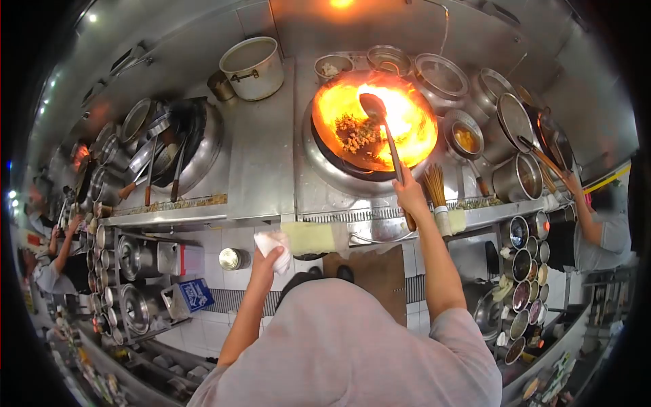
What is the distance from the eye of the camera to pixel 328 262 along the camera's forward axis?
1.53m

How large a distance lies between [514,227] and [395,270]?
3.137 feet

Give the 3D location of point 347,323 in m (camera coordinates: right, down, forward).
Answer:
(0.030, 0.188, 0.288)

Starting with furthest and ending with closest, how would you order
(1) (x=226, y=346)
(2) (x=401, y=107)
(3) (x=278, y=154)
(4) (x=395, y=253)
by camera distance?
1. (4) (x=395, y=253)
2. (3) (x=278, y=154)
3. (2) (x=401, y=107)
4. (1) (x=226, y=346)

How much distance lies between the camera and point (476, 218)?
0.72 metres

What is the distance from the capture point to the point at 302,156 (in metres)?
0.85

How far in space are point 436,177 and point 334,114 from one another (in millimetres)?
464

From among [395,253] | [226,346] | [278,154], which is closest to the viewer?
[226,346]

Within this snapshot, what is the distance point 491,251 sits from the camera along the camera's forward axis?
4.627 ft

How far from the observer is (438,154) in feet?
2.90

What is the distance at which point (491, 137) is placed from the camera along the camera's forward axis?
2.502 ft

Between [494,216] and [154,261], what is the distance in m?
2.21

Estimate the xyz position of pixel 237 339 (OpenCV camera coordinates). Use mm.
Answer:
(-203, 302, 360)

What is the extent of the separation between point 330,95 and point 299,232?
0.52 m

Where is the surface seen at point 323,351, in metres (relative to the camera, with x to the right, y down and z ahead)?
(-0.007, 0.194, 0.224)

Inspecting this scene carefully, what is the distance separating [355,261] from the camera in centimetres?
150.4

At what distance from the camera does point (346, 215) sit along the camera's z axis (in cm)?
80.1

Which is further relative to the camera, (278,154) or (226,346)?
(278,154)

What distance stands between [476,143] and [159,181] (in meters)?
1.50

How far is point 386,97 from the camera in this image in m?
0.69

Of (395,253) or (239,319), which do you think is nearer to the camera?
(239,319)

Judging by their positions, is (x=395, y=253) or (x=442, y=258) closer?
(x=442, y=258)

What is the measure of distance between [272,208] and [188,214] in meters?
0.42
